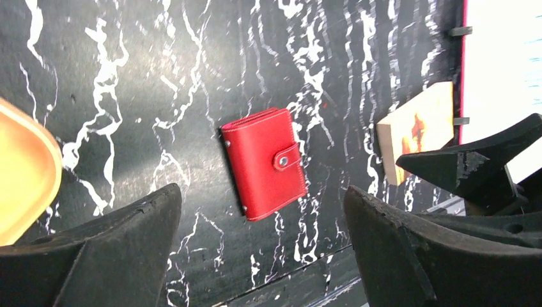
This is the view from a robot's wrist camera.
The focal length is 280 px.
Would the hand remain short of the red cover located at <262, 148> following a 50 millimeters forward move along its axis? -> Yep
